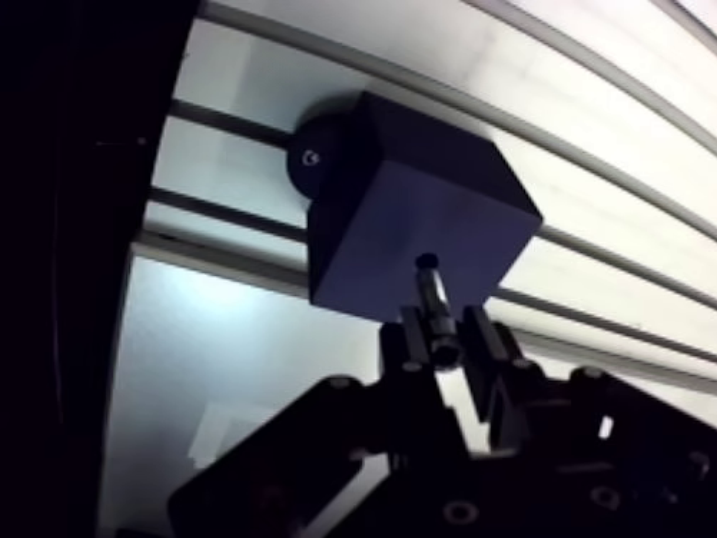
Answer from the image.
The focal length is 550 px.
Of the two, the dark block @ 417,215 and the point at 321,123, the one nearest the camera is the dark block @ 417,215.
Checking the point at 528,322 against the point at 588,120, the farther from the camera turns out to be the point at 528,322.
The distance between the camera and the point at 244,258 comes out to 11.8 in.
Relative to the camera, the point at 358,492 sits at a depth of 17.8 in.
From the lens, the point at 593,219 is about 12.1 in away.
In the real scene, the point at 358,492 and the dark block @ 417,215 are separated by 12.8 in, point to point.
The estimated depth of the point at 540,222 from the camera is 8.5 in.
The vector from the point at 593,219 to the point at 244,258 has a length of 8.1 in.
